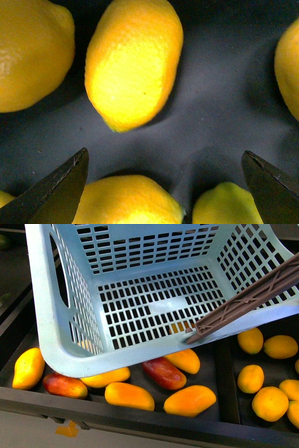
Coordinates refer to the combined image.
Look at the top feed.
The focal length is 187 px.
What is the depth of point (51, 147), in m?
0.15
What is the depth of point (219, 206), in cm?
11.0
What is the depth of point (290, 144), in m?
0.14
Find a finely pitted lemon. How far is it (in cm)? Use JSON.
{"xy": [133, 65], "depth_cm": 9.5}
